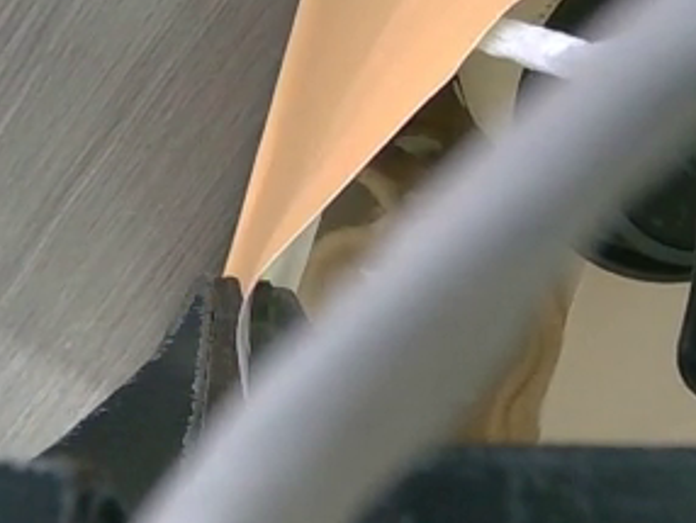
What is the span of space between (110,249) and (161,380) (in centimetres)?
27.2

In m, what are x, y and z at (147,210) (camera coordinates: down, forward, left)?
(-0.020, 0.362, 0.077)

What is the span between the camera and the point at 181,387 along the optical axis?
99mm

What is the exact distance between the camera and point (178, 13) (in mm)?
345

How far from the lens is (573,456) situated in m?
0.036

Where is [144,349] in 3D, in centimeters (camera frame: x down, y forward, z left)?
(3.4, 37.6, 8.0)

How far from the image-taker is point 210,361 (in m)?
0.107

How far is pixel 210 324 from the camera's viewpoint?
12.1cm

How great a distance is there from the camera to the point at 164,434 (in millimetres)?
86

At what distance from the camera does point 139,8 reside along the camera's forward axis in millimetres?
342

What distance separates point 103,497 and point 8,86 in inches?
12.94

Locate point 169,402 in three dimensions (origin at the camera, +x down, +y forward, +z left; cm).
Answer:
(1.4, 9.5, 1.8)

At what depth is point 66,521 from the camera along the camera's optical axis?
0.109ft

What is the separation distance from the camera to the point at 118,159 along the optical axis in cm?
35.4
